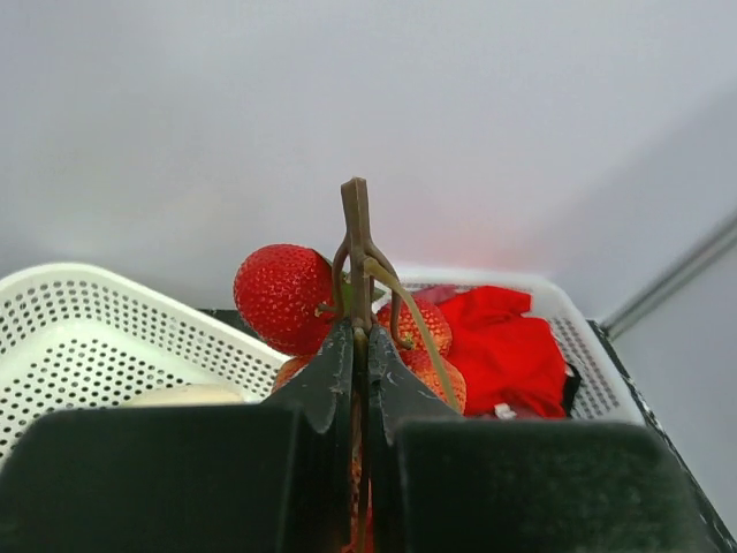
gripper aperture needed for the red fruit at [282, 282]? 4.0 cm.
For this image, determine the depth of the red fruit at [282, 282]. 17.3 cm.
